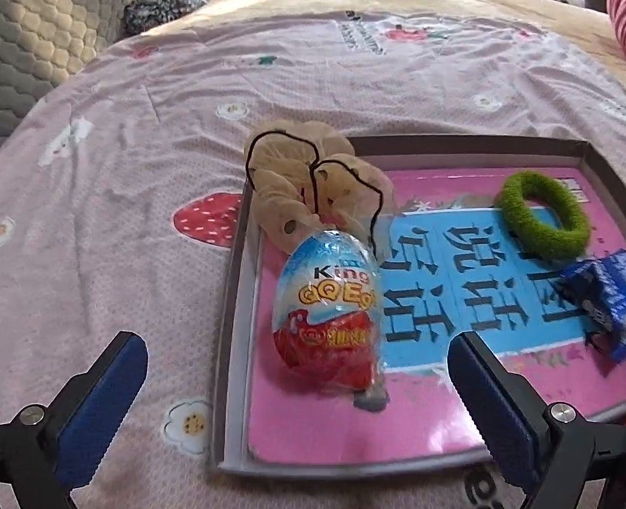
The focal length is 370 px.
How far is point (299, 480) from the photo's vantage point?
0.152 metres

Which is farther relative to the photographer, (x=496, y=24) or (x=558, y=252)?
(x=496, y=24)

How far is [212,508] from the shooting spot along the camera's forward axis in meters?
0.142

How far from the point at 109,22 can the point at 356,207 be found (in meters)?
0.956

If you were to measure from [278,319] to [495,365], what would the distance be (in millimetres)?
103

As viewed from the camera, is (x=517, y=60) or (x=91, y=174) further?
(x=517, y=60)

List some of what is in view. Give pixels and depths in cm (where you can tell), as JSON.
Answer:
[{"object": "tray", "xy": [228, 328], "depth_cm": 18.2}, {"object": "bed", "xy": [116, 203], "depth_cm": 28.3}, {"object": "wrapped chocolate egg", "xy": [329, 307], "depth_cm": 15.8}, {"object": "blue snack packet", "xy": [615, 298], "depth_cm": 16.7}, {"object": "green fuzzy ring", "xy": [543, 218]}, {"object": "beige scrunchie", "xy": [307, 191], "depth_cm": 22.3}]

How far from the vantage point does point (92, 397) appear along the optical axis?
7.5 cm

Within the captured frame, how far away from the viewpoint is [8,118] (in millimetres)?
455

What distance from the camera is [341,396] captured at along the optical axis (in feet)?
0.587

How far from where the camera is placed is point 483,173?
27.6cm

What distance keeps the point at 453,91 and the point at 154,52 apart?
19.19 inches

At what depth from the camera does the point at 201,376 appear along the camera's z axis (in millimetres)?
191

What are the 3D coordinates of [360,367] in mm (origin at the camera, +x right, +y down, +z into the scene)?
(22, 53, 165)

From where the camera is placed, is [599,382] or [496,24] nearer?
[599,382]

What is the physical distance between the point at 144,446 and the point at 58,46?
2.711ft

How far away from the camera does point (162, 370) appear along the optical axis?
0.192m

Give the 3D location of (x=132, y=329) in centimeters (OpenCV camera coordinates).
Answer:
(-11.1, 4.8, 20.7)
